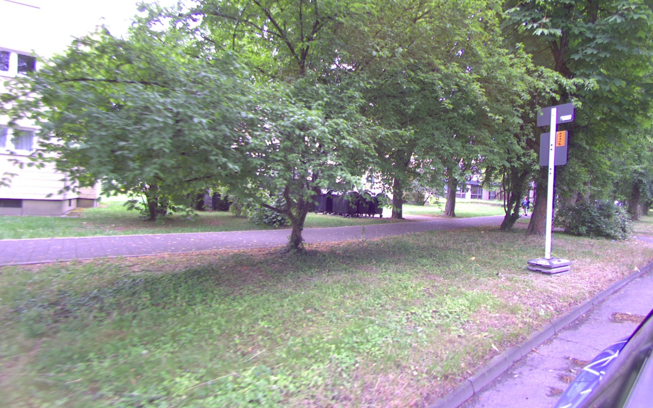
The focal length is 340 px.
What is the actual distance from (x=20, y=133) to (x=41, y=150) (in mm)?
560

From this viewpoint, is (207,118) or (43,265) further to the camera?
(43,265)

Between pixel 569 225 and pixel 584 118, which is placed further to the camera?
pixel 569 225

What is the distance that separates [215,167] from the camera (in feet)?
10.7

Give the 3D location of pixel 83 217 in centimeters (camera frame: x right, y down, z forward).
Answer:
(-880, 46, 1220)

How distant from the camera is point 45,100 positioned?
320cm

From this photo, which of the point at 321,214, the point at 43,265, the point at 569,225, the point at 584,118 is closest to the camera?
the point at 43,265

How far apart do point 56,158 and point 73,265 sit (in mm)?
2336

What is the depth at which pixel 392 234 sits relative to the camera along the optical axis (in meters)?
10.3

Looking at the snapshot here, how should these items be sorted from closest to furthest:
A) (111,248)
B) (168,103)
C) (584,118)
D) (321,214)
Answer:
(168,103) < (111,248) < (584,118) < (321,214)

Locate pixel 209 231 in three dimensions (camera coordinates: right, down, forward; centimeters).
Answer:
(-330, 74, 956)

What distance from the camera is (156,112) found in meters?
2.55

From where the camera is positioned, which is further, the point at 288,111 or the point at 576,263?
the point at 576,263

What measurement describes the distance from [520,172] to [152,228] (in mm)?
13474

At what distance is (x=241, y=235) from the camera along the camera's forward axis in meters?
8.98

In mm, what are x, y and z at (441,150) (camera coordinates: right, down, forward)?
(1887, -854, 5607)

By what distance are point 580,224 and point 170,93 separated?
51.6 ft

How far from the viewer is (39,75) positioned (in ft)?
10.3

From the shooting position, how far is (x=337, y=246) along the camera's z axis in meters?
8.20

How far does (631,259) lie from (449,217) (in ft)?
43.8

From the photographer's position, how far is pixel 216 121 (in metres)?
3.20

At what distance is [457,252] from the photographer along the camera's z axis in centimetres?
802

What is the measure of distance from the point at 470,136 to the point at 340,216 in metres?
11.1
